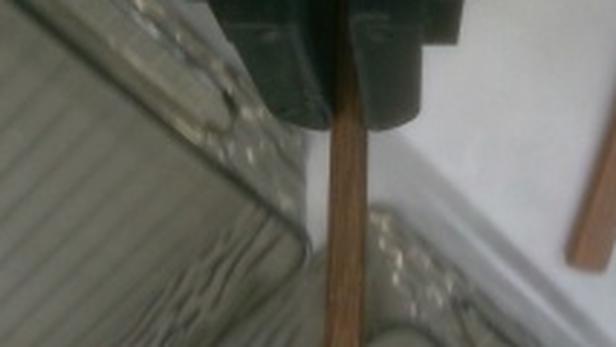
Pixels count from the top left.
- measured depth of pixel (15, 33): 21.9 cm.
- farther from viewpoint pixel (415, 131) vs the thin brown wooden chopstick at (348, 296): Pixel (415, 131).
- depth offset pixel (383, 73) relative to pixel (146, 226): -16.7 cm.
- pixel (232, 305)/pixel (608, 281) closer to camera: Pixel (232, 305).
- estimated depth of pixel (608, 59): 21.6 cm.
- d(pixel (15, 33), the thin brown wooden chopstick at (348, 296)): 17.8 cm.
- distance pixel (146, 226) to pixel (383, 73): 18.3 cm.
